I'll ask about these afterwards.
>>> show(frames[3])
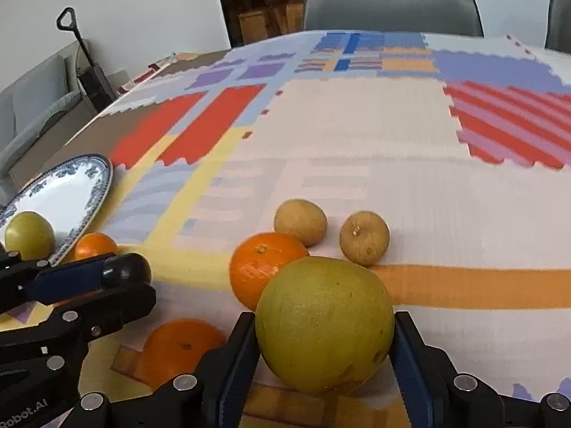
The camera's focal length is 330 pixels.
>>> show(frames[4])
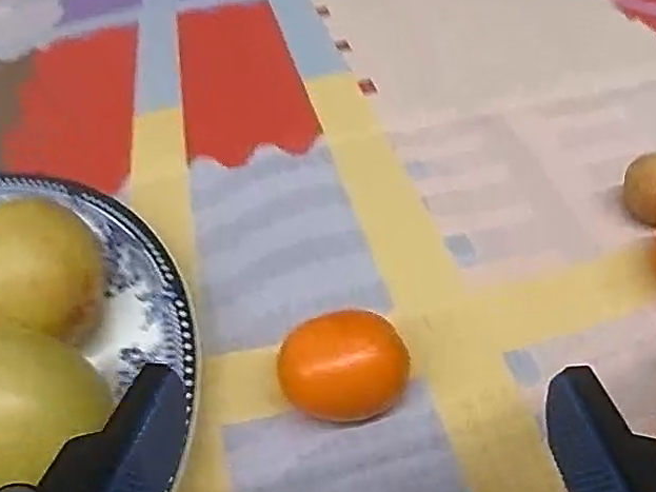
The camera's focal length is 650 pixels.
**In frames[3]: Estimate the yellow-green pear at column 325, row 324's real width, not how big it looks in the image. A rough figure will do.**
0.05 m

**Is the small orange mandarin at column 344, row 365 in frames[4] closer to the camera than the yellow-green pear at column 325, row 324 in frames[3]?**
no

